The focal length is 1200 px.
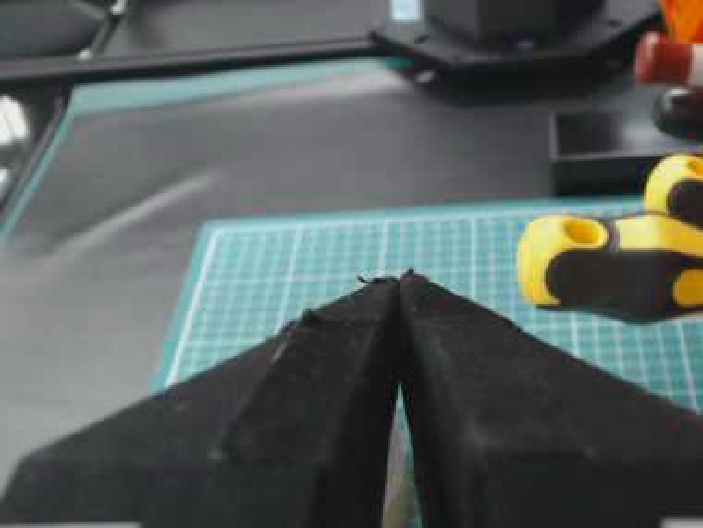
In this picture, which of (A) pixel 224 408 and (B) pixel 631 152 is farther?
(B) pixel 631 152

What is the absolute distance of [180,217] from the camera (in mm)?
641

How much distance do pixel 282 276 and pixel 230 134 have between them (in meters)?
0.14

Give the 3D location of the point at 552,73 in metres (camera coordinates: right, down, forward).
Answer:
(0.118, -0.112, 0.704)

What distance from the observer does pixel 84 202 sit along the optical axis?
66.4 cm

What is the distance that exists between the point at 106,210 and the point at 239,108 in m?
0.11

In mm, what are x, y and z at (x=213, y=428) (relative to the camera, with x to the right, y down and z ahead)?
(-10, 12, 85)

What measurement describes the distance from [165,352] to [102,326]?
42mm

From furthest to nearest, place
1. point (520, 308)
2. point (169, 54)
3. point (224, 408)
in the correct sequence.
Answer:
point (169, 54)
point (520, 308)
point (224, 408)

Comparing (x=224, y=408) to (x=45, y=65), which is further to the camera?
(x=45, y=65)

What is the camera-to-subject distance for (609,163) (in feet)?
1.96

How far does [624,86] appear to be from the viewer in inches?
27.12

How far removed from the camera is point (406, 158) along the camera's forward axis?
0.66m

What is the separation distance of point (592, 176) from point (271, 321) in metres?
0.18

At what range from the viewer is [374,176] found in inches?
25.54

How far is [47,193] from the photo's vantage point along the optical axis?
67.8 cm

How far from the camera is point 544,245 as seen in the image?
307mm

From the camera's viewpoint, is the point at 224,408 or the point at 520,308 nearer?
the point at 224,408

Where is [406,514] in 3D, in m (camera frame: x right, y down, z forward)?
(0.021, 0.095, 0.456)

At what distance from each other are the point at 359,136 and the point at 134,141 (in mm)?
134

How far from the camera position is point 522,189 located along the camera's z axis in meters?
0.62

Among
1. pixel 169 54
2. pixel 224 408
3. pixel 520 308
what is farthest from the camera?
pixel 169 54

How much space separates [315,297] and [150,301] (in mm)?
84
